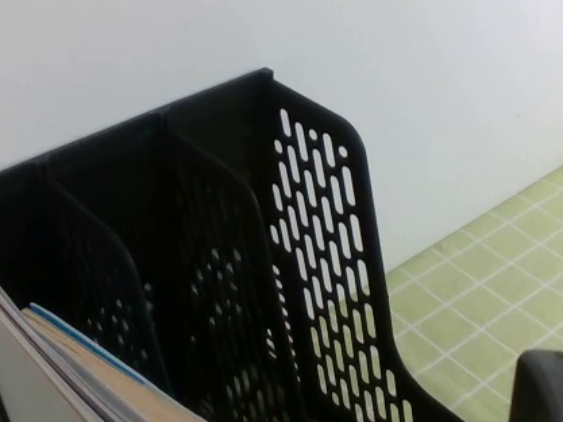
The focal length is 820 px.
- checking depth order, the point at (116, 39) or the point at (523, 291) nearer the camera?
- The point at (116, 39).
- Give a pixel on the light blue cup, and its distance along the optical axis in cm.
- I can't see the light blue cup here.
